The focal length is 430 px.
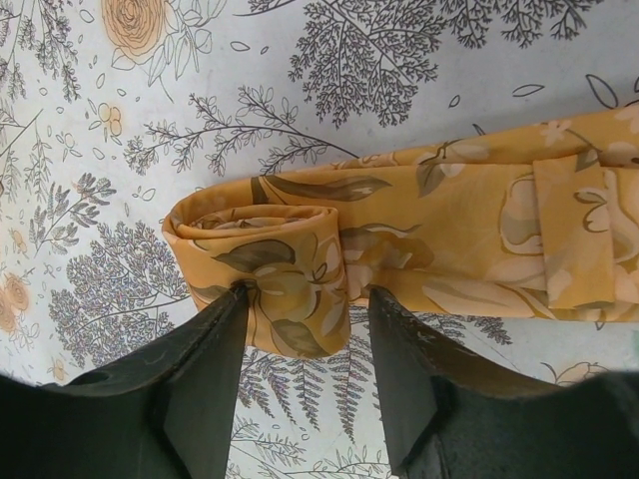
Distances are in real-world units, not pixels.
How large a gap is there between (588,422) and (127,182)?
0.710 feet

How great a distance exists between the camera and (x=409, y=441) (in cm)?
8.6

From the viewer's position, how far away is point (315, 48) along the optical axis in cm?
14.4

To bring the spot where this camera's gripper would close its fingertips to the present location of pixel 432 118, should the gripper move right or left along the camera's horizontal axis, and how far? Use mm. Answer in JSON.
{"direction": "right", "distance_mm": 39}

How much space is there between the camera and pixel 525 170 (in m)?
0.116

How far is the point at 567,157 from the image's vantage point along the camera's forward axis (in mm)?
111

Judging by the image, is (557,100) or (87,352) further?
(87,352)

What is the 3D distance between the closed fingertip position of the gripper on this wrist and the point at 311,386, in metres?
0.061

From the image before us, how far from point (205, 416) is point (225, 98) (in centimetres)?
12.2

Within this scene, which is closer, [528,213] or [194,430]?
[194,430]

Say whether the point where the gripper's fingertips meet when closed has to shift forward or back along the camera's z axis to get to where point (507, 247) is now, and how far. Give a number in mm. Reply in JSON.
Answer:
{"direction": "back", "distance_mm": 26}

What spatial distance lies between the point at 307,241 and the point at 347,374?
7.4 cm

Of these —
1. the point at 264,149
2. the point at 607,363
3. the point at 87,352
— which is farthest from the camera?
the point at 87,352

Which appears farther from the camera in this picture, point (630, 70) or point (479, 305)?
point (479, 305)

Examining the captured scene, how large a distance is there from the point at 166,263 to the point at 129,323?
2.35 inches

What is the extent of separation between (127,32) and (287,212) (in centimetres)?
11.1

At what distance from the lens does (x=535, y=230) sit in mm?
118

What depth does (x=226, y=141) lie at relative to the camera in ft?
0.571

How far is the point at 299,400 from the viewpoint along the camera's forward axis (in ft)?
0.644

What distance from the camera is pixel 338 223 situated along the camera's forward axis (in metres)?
0.150

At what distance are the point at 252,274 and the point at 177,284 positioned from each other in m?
0.097

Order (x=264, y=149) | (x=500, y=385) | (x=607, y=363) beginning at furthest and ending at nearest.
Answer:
(x=264, y=149)
(x=607, y=363)
(x=500, y=385)

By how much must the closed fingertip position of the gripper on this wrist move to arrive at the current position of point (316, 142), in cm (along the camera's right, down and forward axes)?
(0.3, -5.5, 0.5)

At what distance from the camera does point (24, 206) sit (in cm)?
27.0

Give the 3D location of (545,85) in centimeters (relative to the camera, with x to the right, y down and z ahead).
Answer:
(6.0, -4.1, 11.5)

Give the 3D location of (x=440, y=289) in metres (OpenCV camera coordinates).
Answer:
(0.039, 0.016, 0.139)

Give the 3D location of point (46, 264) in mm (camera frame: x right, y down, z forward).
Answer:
(-179, 17, 277)
